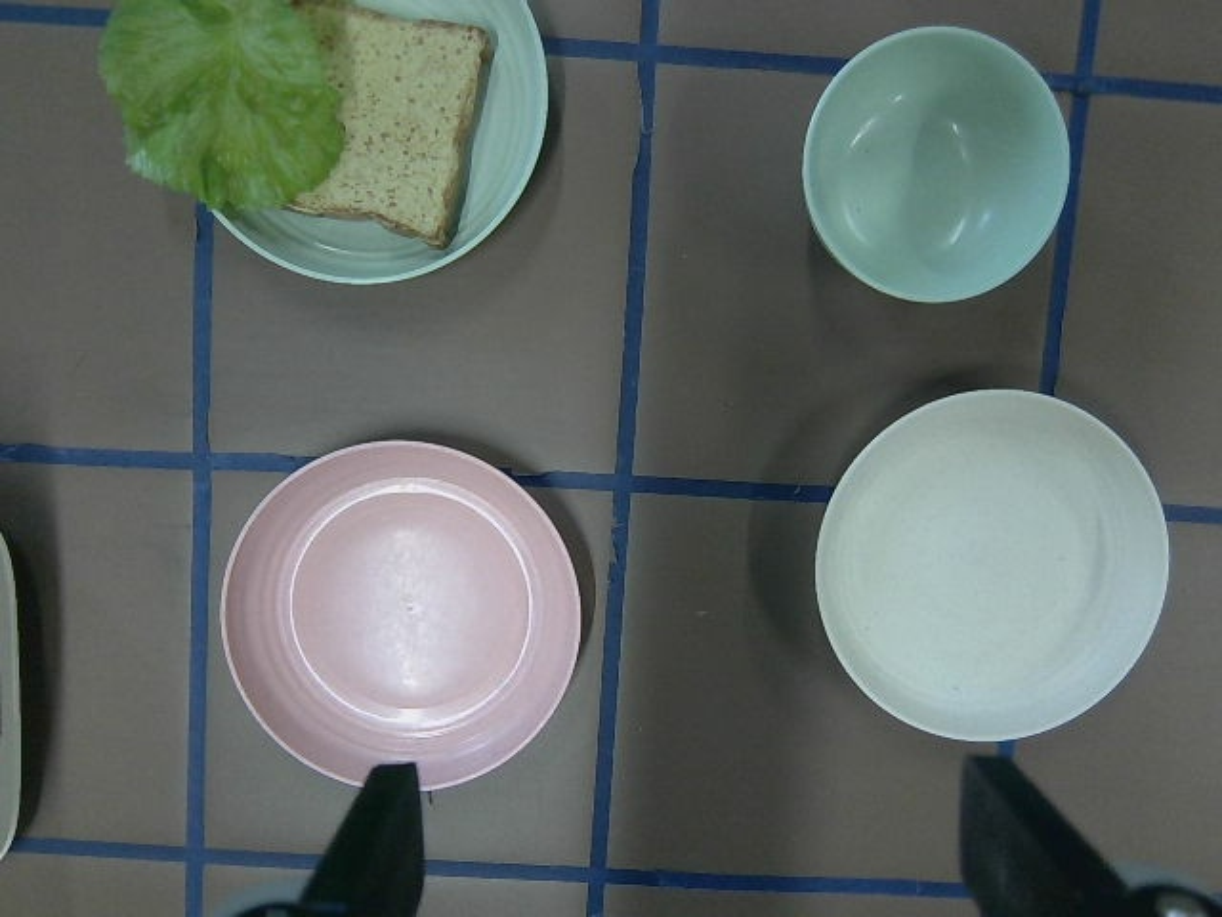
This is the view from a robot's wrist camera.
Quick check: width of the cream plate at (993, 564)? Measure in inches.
7.8in
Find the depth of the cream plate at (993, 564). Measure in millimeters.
518mm
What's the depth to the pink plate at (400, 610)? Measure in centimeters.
52.1cm
